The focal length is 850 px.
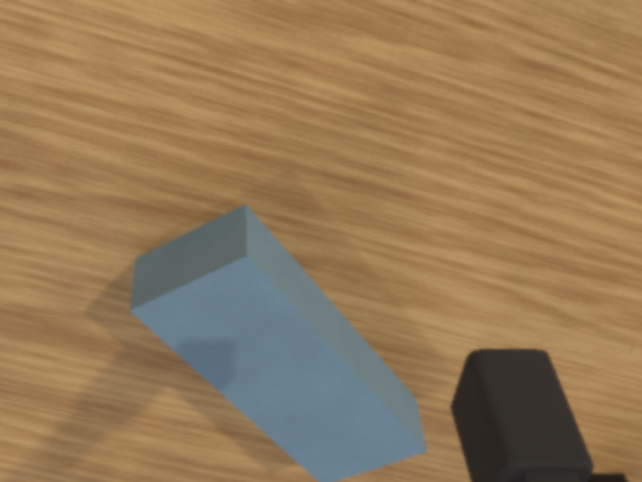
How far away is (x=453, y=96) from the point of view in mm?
172

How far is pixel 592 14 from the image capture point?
0.162 meters

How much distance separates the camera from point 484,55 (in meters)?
0.166

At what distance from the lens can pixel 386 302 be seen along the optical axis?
8.39 inches

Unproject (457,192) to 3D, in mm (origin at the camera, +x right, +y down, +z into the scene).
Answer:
(29, -11, 190)

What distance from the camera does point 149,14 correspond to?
0.152 m

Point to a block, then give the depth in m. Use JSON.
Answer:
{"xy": [276, 347], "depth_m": 0.196}

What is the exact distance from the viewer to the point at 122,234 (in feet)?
0.624

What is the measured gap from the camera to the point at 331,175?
18.3 centimetres

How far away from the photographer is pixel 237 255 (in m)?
0.177

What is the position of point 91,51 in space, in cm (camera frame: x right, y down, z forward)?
(-4.4, -3.6, 15.6)
